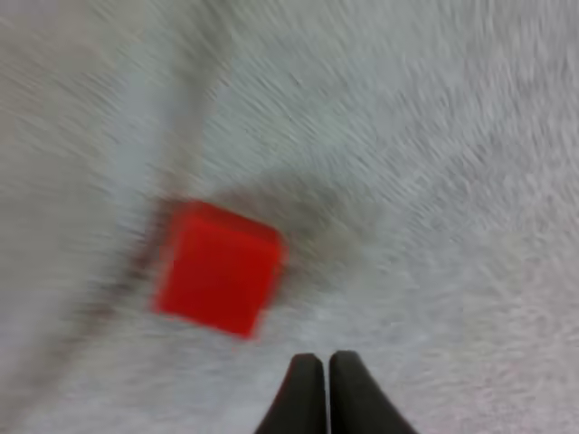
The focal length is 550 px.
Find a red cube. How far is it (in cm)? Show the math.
Location: (220, 279)
Opposite edges: (168, 252), (273, 285)
Span in pixels = √((273 − 168)² + (285 − 252)²) = 110 px
Real span ≈ 3.9 cm
Distance from the camera = focal length × real span ÷ span in pixels = 550 × 3.9 ÷ 110 = 19.5 cm
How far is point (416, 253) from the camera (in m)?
0.24
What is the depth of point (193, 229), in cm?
19.2
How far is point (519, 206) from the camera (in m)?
0.23
